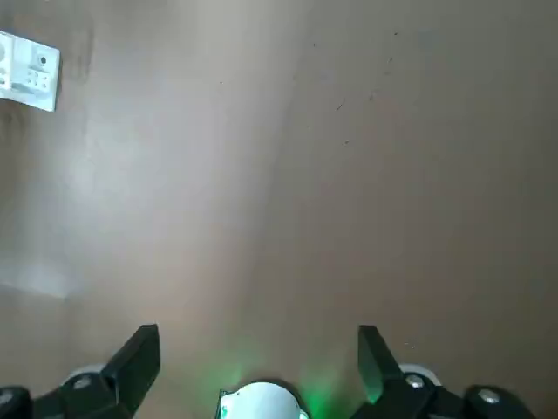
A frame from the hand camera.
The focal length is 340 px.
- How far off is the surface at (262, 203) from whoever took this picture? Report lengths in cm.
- The depth at the surface at (262, 203) is 58.7 centimetres.
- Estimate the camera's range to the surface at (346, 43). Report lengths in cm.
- From the viewpoint of this photo, the surface at (346, 43) is 51.0 centimetres away.
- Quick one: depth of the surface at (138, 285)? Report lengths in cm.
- The distance from the camera to the surface at (138, 285) comes out to 64.6 centimetres.
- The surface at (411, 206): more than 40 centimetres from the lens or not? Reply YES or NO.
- YES.
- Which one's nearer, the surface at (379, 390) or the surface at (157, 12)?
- Between the surface at (379, 390) and the surface at (157, 12), the lens is nearest to the surface at (379, 390).
